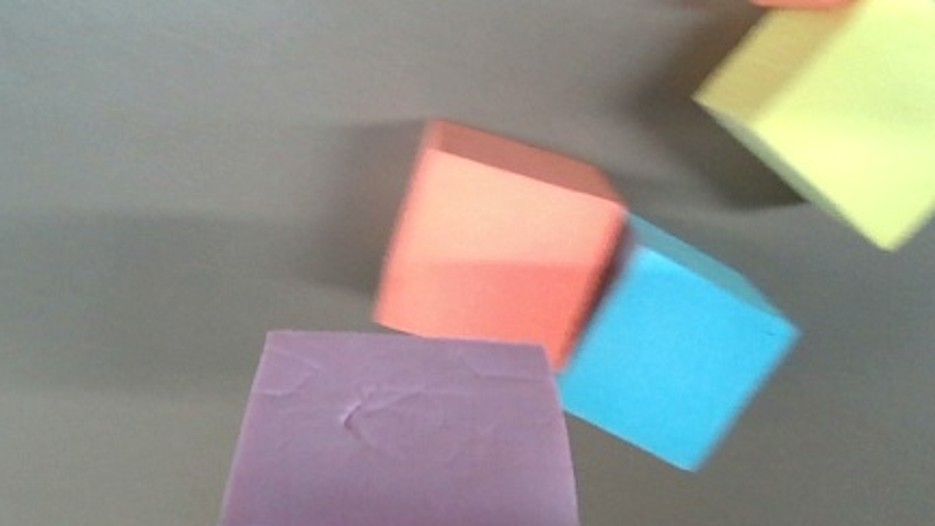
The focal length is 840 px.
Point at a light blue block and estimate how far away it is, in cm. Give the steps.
Pixel: (680, 343)
Edge pixels: (596, 311), (755, 391)
Apparent span = √((755 − 596)² + (391 − 311)²) = 178 px
True span ≈ 6.1 cm
Depth = focal length × true span ÷ apparent span = 840 × 6.1 ÷ 178 = 28.8 cm
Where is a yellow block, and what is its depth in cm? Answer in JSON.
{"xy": [868, 100], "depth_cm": 24.7}
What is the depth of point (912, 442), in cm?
35.1
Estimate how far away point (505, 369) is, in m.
0.173
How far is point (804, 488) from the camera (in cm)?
35.8
